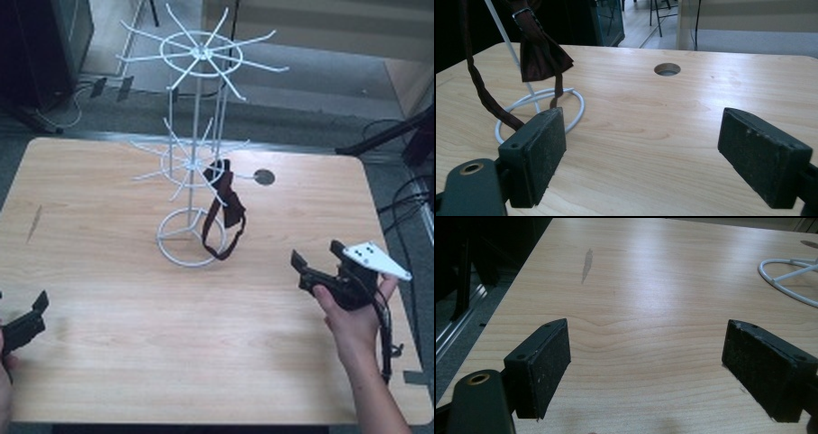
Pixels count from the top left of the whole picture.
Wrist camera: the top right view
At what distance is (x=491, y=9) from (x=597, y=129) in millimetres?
187

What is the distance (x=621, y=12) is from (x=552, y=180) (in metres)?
2.275

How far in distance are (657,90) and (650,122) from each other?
7.3 centimetres

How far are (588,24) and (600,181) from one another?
4.901ft

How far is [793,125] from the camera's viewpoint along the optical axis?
23.7cm

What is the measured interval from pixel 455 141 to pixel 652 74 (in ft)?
1.062

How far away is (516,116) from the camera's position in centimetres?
31.1

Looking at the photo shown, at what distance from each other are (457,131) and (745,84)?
45.7 centimetres

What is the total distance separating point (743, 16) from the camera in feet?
3.974

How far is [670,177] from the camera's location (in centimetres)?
20.4

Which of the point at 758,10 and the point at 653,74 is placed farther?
the point at 758,10

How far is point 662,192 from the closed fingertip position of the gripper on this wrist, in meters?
0.115

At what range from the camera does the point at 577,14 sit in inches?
54.89

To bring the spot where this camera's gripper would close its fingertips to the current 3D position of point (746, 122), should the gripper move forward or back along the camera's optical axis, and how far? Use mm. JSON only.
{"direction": "back", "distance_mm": 33}

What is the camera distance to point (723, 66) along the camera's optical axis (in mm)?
356

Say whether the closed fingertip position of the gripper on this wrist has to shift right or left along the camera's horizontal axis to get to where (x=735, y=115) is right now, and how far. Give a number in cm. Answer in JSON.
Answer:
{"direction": "right", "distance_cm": 3.9}

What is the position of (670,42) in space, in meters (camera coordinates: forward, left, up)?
(2.075, -0.467, 0.691)

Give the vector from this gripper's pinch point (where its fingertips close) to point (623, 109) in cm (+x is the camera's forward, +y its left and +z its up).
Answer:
(18.3, 1.4, 0.4)

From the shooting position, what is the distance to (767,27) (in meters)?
1.206

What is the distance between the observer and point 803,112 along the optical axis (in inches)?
9.86

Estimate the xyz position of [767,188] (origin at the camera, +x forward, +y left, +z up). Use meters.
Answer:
(0.069, -0.050, -0.029)

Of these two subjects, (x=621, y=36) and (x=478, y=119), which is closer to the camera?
(x=478, y=119)

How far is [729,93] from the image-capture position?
0.296 m

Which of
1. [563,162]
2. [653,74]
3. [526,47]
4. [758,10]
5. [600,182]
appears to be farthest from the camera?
[758,10]

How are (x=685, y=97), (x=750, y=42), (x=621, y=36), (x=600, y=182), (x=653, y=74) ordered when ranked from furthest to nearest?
(x=621, y=36) > (x=750, y=42) > (x=653, y=74) > (x=685, y=97) > (x=600, y=182)

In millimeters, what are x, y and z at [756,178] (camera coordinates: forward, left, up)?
(74, -49, -27)

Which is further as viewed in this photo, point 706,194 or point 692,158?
point 692,158
